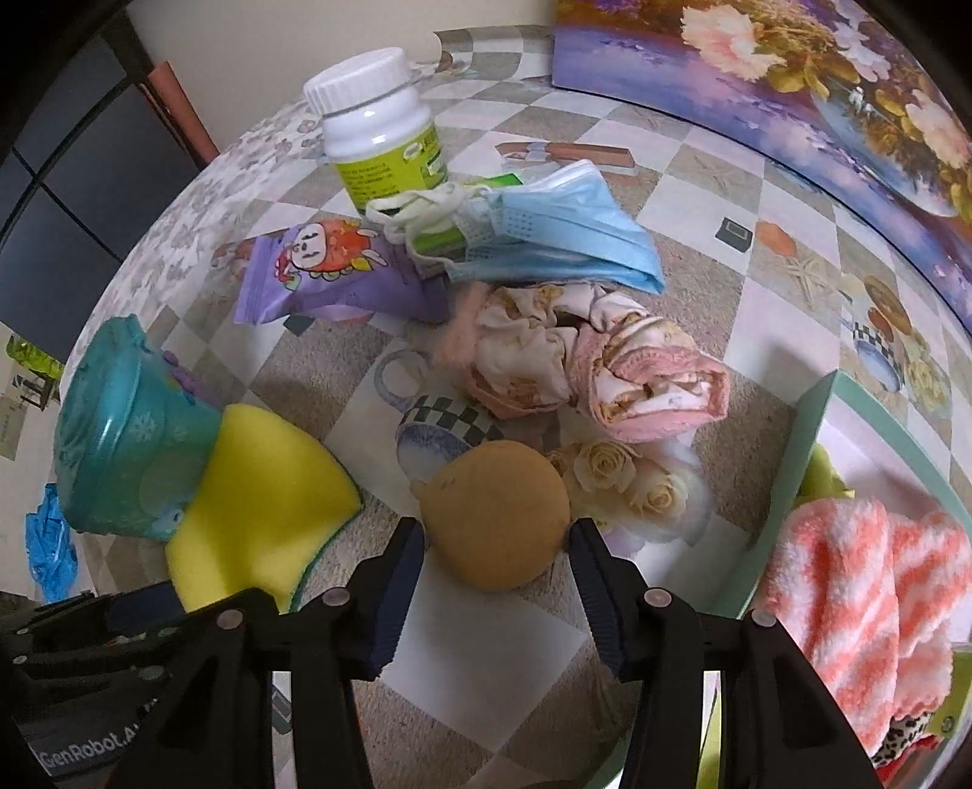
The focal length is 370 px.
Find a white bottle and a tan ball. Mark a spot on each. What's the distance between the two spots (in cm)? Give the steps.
White bottle: pixel (383, 146), depth: about 13.3 cm
Tan ball: pixel (497, 508), depth: about 11.8 cm
Gap in the image plane: about 16.7 cm
Depth gap = 13.3 - 11.8 = 1.5 cm
Straight-line distance = sqrt(gap in the image plane^2 + depth gap^2) = sqrt(16.7^2 + 1.5^2) = 16.8 cm
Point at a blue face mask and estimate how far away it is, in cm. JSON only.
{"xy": [562, 226], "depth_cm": 12.2}
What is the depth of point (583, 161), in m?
0.145
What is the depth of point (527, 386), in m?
0.129
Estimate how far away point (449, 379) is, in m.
0.153
